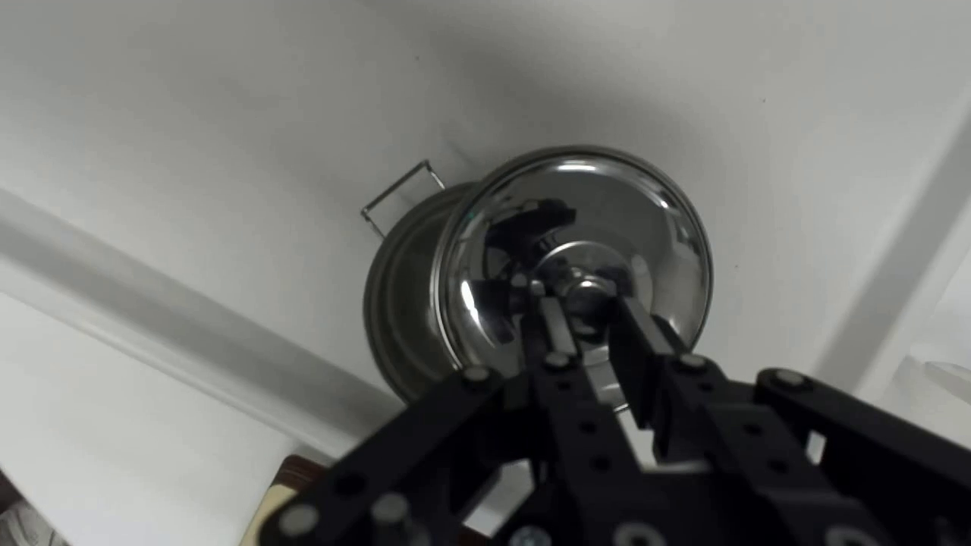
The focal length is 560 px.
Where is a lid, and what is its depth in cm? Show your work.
Location: (578, 221)
Endpoints: (443, 233), (709, 303)
Span in the image = sqrt((709 - 443)^2 + (303 - 233)^2) = 275 px
Physical span ≈ 9.6 cm
Depth = focal length * physical span / span in the image = 560 * 9.6 / 275 = 19.5 cm
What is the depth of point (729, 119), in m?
0.258
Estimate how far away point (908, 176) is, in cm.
27.4
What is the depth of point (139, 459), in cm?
24.1
